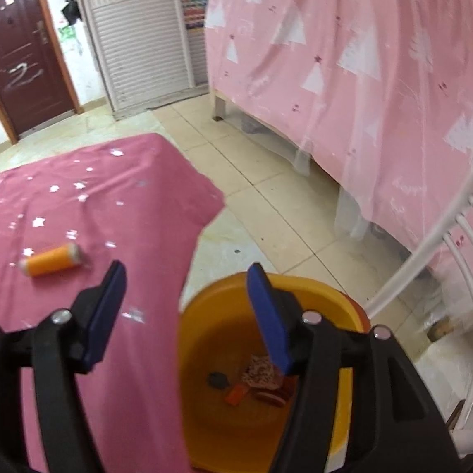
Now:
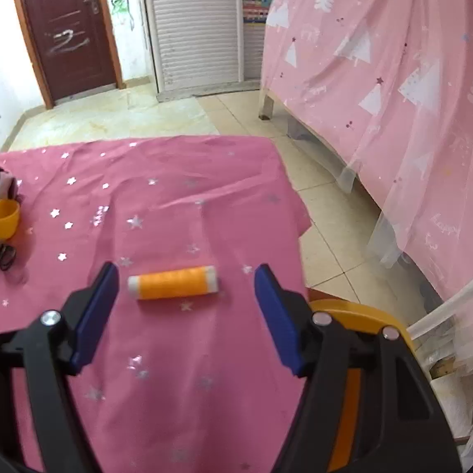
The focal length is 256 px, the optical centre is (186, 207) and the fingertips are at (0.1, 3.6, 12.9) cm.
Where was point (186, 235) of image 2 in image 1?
[70, 225]
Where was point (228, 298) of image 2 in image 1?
[91, 267]
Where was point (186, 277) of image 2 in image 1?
[55, 255]
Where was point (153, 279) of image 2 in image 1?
[34, 261]
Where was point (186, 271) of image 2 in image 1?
[55, 250]
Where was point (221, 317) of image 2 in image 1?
[84, 282]
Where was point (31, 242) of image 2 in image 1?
out of view
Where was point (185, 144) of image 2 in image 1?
[83, 153]
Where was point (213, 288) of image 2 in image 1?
[75, 261]
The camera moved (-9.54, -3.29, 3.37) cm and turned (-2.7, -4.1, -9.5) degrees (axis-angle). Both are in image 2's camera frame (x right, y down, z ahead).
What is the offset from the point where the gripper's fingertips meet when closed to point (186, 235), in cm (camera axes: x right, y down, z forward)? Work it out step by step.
Same point in image 1: (70, 225)
Lens distortion: too large to triangulate
Estimated depth ~ 19.8 cm
Right of the camera = (x - centre x) * depth / focal length = (186 - 186) * 19.8 / 256 = 0.0 cm
Down from the camera = (y - centre y) * depth / focal length = (235 - 207) * 19.8 / 256 = 2.2 cm
Offset = (right, down, depth) - fingertips = (0.0, 2.2, 19.8) - (0.1, 3.6, 12.9) = (-0.1, -1.4, 6.9) cm
Between the fingers? no
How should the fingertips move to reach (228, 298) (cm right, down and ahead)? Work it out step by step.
Same point in image 1: (91, 267)
Lens distortion: too large to triangulate
Estimated depth ~ 16.1 cm
Right of the camera ~ 2.7 cm
Down from the camera ~ 6.1 cm
Offset = (right, down, depth) - fingertips = (2.7, 6.1, 16.1) - (0.1, 3.6, 12.9) = (2.6, 2.5, 3.2) cm
Between the fingers? no
